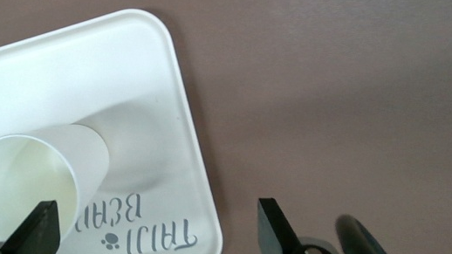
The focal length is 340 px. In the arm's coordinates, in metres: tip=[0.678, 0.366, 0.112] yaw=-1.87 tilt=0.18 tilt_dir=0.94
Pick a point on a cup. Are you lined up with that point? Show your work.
Cup: pixel (16, 161)
Spot straight below the gripper: (188, 149)
Error right in the image ≈ -0.118 m
Error up in the image ≈ -0.001 m
Image right, in the arm's axes = (cos(yaw), sin(yaw)) = (cos(-1.87), sin(-1.87)) = (-0.295, -0.956)
Image up, in the arm's axes = (-sin(yaw), cos(yaw)) = (0.956, -0.295)
Move = error right * image right + error up * image up = -0.118 * (-0.295, -0.956) + (-0.001) * (0.956, -0.295) = (0.034, 0.113) m
Goal = tip + move = (0.678, 0.366) + (0.034, 0.113) = (0.712, 0.479) m
Distance to move = sqrt(0.034^2 + 0.113^2) = 0.118 m
Lined up (within 0.02 m)? 0.118 >= 0.02, so no
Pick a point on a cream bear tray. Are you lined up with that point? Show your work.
Cream bear tray: pixel (103, 73)
Spot straight below the gripper: (188, 149)
Error right in the image ≈ -0.068 m
Error up in the image ≈ 0.061 m
Image right, in the arm's axes = (cos(yaw), sin(yaw)) = (cos(-1.87), sin(-1.87)) = (-0.295, -0.956)
Image up, in the arm's axes = (-sin(yaw), cos(yaw)) = (0.956, -0.295)
Move = error right * image right + error up * image up = -0.068 * (-0.295, -0.956) + 0.061 * (0.956, -0.295) = (0.078, 0.047) m
Goal = tip + move = (0.678, 0.366) + (0.078, 0.047) = (0.756, 0.413) m
Distance to move = sqrt(0.078^2 + 0.047^2) = 0.091 m
Lined up (within 0.02 m)? 0.091 >= 0.02, so no
